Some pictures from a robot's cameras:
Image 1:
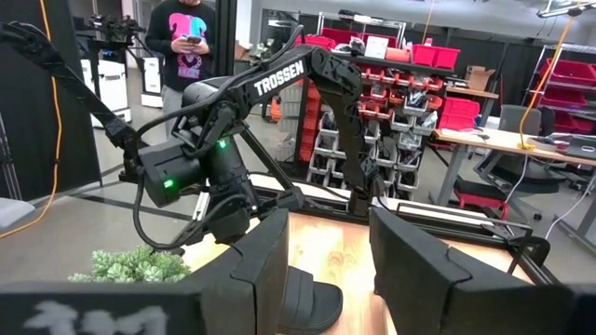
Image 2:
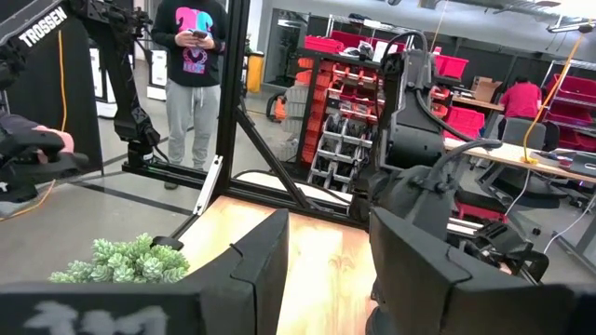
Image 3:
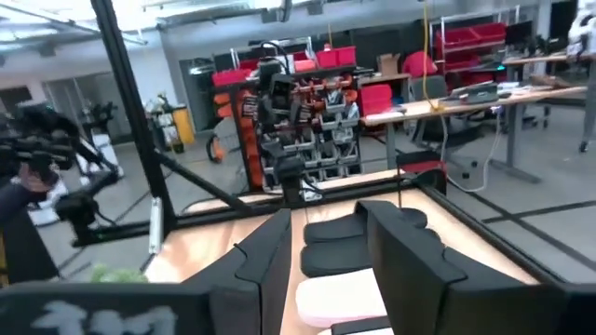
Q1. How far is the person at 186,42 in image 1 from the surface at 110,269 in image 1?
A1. 1.65 meters.

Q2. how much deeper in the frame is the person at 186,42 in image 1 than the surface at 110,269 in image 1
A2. 1.36 meters.

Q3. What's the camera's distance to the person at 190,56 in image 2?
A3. 1.84 meters.

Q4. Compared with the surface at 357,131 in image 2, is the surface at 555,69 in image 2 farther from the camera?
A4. Yes.

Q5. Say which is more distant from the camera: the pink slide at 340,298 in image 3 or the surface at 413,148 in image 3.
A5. The surface at 413,148 in image 3.

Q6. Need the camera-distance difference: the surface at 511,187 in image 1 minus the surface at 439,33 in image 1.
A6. -1.32 meters.

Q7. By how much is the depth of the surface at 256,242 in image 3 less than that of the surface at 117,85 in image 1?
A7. 3.35 meters.

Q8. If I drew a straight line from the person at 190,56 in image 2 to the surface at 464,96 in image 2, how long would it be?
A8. 3.17 meters.

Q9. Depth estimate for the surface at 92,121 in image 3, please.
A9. 4.21 meters.

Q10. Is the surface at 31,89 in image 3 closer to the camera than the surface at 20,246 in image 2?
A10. No.

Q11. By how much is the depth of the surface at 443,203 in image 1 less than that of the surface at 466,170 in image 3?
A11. 0.41 meters.

